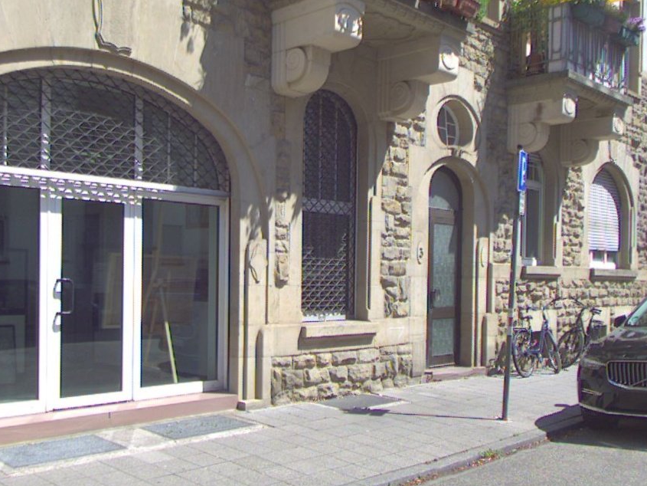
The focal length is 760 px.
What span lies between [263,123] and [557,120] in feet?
24.9

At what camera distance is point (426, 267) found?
11.1m

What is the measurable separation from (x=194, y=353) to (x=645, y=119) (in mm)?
12541

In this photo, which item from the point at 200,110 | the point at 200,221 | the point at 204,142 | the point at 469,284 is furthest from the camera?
the point at 469,284

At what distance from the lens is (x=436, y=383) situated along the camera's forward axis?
34.6ft

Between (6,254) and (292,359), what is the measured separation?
3.78m

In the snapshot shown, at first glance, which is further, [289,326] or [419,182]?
[419,182]

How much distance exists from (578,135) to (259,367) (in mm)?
8537

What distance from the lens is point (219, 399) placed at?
26.2 ft

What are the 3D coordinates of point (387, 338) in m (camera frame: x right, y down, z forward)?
(0.82, 1.22, 10.23)

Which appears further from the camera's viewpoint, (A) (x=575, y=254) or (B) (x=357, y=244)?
(A) (x=575, y=254)

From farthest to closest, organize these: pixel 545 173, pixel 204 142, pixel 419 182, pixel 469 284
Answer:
pixel 545 173 > pixel 469 284 > pixel 419 182 > pixel 204 142

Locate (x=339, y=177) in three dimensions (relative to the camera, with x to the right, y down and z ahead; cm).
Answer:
(19, -83, 1029)

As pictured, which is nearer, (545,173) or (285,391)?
(285,391)

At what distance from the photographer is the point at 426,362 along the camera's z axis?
431 inches

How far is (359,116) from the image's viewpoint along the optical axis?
10140mm

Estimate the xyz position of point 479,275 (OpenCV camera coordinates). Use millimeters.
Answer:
(2380, 501, 12282)

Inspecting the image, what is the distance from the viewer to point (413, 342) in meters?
10.7

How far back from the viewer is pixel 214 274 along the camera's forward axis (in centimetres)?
866

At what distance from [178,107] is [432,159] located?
175 inches

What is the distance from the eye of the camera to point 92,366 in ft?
32.6

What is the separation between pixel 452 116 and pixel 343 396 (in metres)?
5.08

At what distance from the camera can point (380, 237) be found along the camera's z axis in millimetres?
10170
